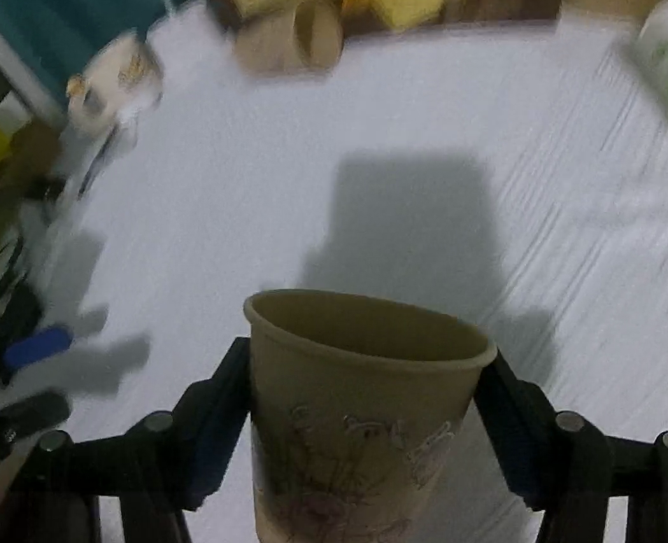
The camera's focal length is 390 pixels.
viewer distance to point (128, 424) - 0.220 meters.
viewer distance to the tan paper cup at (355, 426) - 0.082 meters.
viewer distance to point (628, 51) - 0.223 meters.
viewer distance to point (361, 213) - 0.238 meters.
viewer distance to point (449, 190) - 0.223 meters.
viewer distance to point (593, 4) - 0.242 meters.
